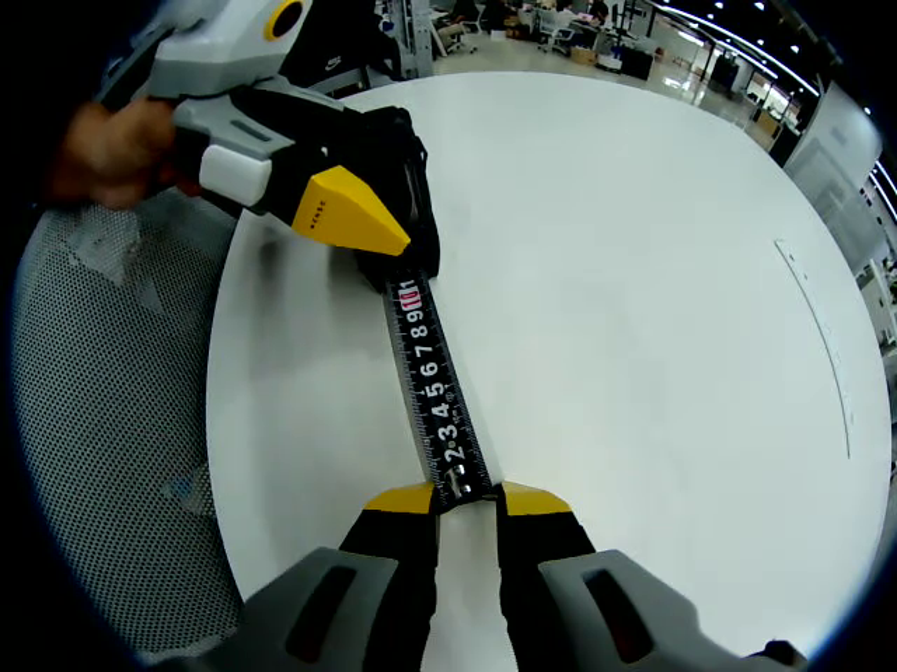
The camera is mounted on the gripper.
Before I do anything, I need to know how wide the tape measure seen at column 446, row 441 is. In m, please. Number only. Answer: 0.024
